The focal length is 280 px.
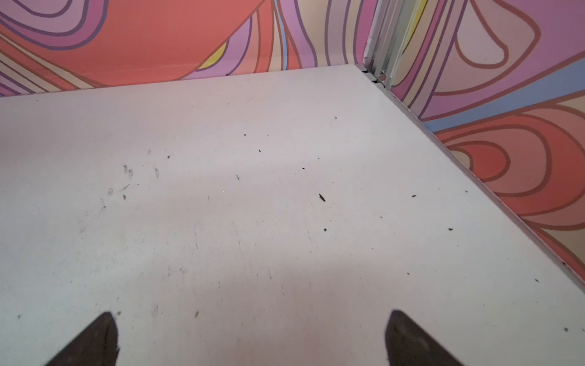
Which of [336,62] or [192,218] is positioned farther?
[336,62]

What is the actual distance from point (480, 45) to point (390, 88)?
153 millimetres

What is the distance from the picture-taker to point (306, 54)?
16.89 inches

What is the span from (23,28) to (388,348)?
458 millimetres

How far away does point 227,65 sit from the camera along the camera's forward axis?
1.308 feet

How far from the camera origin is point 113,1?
302 mm

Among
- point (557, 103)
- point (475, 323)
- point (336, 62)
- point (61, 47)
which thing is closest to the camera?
point (475, 323)

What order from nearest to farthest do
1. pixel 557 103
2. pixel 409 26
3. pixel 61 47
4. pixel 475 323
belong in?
pixel 475 323 < pixel 557 103 < pixel 61 47 < pixel 409 26

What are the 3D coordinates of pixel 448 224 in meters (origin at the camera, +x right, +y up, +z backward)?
(0.118, -0.029, -0.245)

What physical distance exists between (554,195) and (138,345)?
0.351m

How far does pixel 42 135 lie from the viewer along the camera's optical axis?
0.256m

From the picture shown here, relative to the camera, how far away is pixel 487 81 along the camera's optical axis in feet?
1.083

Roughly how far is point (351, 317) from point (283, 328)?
0.042 meters

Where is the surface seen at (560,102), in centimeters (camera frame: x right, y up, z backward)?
(22.0, 6.5, -27.5)

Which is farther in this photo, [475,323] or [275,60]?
[275,60]

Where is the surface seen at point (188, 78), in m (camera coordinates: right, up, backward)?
(-0.153, 0.144, -0.388)

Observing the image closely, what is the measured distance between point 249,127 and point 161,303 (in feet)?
0.602

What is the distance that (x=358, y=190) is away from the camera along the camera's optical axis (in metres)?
0.256

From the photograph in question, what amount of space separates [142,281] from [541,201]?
35.0cm

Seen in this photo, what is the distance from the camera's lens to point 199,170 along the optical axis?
24.9cm

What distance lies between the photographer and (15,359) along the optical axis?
0.456ft

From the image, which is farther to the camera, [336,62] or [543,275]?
[336,62]

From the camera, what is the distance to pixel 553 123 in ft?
0.926
